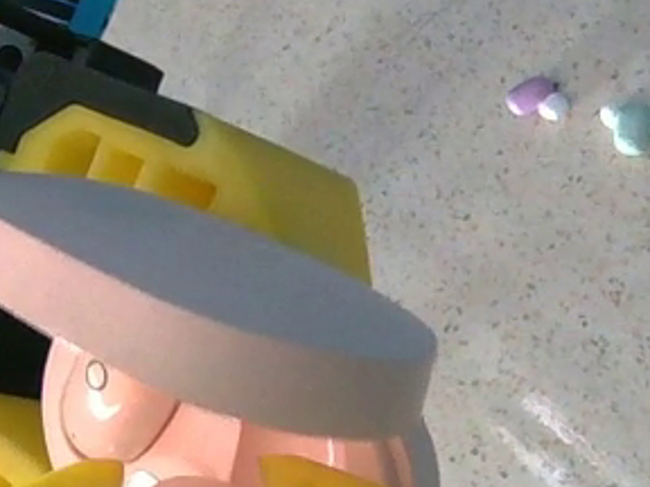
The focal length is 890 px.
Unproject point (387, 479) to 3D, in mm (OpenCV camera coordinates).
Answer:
(7, 26, 104)

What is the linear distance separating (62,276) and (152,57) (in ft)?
1.938

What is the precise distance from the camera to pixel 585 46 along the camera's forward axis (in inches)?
16.35

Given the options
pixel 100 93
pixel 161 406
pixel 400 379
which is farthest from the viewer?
pixel 100 93

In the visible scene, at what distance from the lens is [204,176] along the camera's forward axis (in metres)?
0.127

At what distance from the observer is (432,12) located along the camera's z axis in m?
0.476

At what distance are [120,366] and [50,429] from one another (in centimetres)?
5.7

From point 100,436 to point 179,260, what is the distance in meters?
0.041

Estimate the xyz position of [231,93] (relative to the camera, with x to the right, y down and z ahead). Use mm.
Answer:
(-62, -99, 577)

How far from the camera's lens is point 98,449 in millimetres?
118

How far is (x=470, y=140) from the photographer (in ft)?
1.477

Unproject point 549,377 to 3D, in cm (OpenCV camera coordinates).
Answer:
(9.5, 5.7, 40.9)

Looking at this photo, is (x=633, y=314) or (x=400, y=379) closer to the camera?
(x=400, y=379)

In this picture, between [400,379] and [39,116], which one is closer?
[400,379]

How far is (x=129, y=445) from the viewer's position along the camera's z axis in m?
0.117

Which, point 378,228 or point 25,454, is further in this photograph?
point 378,228

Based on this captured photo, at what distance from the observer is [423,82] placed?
1.552 ft

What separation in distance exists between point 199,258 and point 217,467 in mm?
36

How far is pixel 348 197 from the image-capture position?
0.145 m

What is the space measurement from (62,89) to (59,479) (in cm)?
7.6

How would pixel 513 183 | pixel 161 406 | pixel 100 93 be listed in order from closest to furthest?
1. pixel 161 406
2. pixel 100 93
3. pixel 513 183

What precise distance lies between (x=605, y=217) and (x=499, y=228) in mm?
50

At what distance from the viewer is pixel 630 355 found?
388 mm
